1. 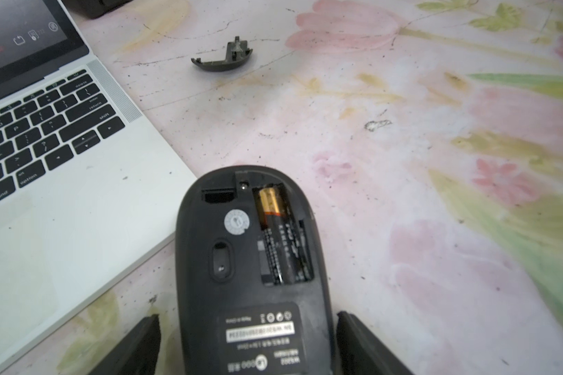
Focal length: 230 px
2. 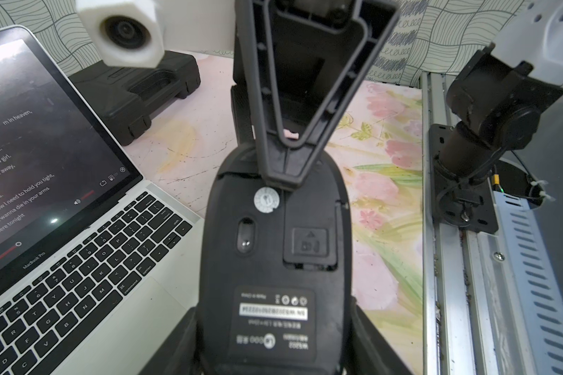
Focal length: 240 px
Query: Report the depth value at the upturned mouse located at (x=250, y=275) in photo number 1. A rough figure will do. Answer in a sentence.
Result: The picture puts the upturned mouse located at (x=250, y=275) in photo number 1 at a depth of 9 centimetres.
